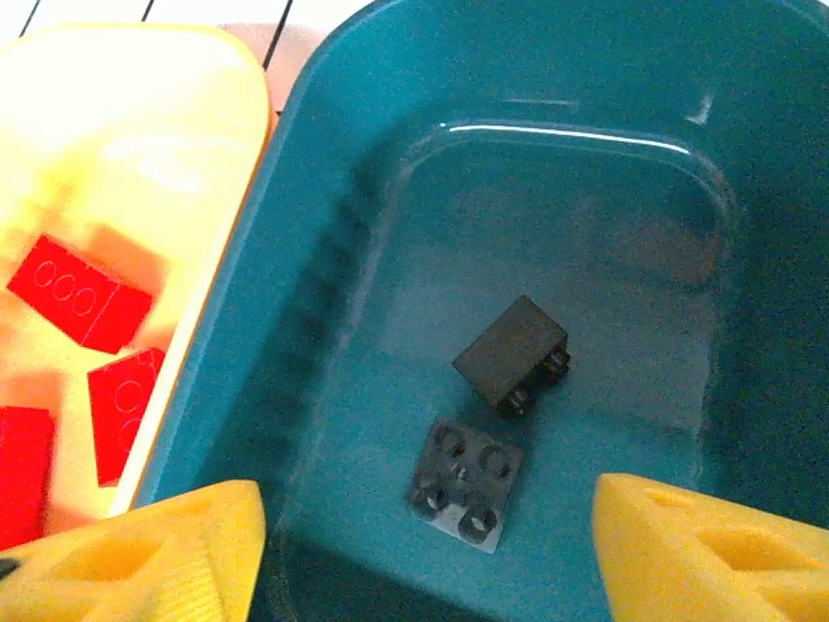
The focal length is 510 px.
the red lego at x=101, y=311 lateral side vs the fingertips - Left.
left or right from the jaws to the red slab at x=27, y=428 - Left.
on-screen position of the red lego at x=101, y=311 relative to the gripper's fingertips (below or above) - Above.
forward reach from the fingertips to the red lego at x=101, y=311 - 12.8 cm.
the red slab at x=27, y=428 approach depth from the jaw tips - 10.8 cm.
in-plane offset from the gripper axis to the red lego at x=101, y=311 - 13.7 cm left / 2.3 cm down.
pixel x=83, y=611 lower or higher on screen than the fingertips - Lower.
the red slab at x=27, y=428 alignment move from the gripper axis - 17.2 cm left / 7.0 cm down.
